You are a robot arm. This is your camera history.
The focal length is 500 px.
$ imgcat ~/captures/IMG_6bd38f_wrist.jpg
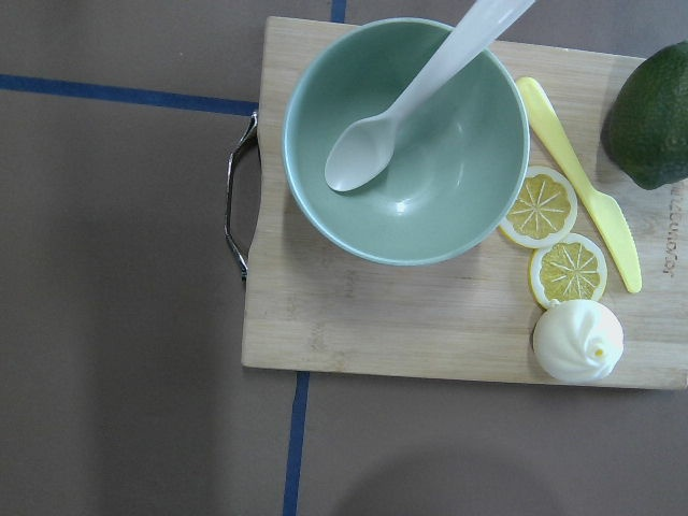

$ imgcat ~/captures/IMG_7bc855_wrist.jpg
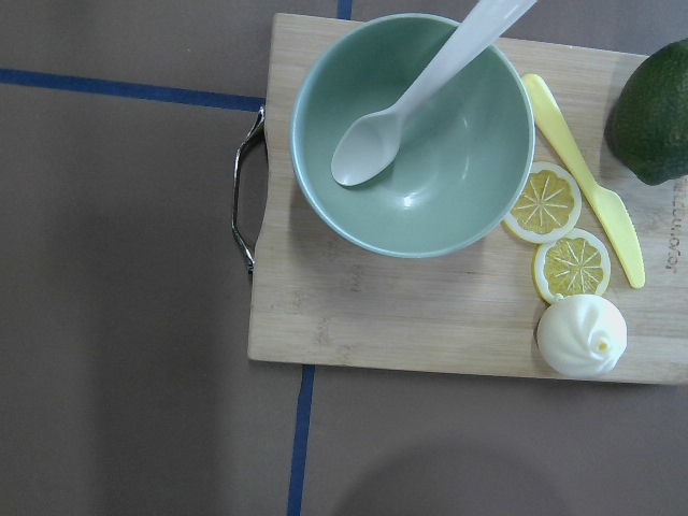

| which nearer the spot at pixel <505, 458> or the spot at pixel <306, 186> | The spot at pixel <306, 186>. |
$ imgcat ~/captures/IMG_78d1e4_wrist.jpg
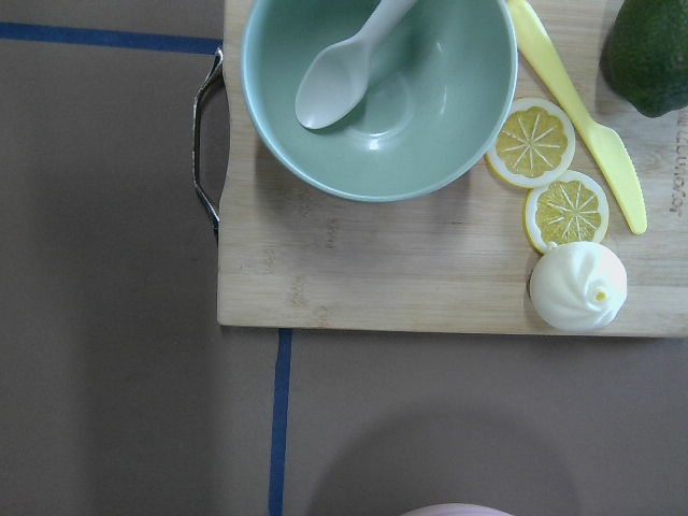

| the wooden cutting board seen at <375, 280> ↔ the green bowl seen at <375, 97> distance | 11.5cm. |
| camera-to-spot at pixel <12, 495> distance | 32.9cm. |
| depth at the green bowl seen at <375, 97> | 30.0cm. |
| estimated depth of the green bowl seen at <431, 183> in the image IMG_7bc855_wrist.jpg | 33.1cm. |
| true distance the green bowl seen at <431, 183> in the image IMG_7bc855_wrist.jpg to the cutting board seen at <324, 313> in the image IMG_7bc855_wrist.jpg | 11.6cm. |
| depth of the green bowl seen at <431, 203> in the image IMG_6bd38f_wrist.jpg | 32.2cm. |
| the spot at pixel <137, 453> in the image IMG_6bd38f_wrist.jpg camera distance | 34.8cm. |
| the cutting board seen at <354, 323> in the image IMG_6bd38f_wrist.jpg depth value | 34.9cm. |
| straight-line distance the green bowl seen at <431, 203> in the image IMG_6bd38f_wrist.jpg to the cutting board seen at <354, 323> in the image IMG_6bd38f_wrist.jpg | 9.9cm. |
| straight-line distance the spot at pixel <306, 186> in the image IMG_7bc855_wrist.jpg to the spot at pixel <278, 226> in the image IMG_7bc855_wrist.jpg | 7.2cm. |
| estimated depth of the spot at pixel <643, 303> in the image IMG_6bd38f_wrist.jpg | 36.9cm. |
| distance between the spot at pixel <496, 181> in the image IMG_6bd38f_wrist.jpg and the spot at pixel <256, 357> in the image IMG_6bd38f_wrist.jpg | 19.6cm. |
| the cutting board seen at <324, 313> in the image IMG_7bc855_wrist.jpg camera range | 34.9cm. |
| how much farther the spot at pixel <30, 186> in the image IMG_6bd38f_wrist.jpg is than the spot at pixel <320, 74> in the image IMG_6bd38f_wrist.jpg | 5.5cm. |
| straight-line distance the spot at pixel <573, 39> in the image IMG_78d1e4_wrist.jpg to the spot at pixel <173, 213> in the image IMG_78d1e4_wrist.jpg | 28.5cm. |
